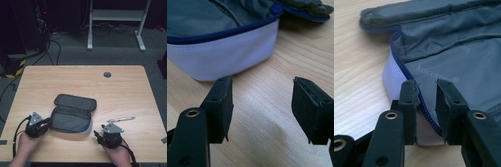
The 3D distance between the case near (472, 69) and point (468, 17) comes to 77 mm.
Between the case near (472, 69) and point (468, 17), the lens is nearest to the case near (472, 69).
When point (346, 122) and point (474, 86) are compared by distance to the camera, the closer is point (346, 122).
